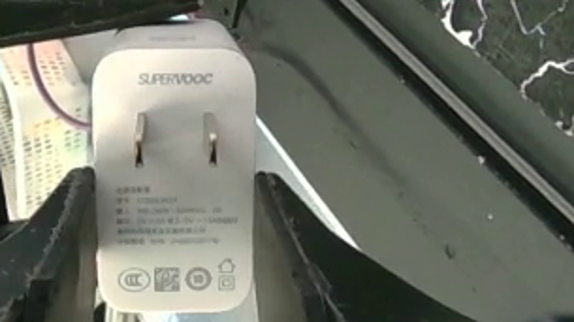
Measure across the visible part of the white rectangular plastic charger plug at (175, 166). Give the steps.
Physical size: about 3.1 cm
Edges: (95, 169), (255, 165)
Size in pixels = sqrt((255 - 95)^2 + (169 - 165)^2) = 160 px
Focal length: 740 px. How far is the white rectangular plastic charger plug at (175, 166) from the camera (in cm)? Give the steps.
Depth = focal length * physical size / size in pixels = 740 * 3.1 / 160 = 14.3 cm
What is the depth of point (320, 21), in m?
0.453
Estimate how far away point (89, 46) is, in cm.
83.1
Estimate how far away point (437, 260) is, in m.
0.397
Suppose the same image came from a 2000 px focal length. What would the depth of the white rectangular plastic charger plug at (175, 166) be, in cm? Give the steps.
Depth = focal length * physical size / size in pixels = 2000 * 3.1 / 160 = 38.8 cm
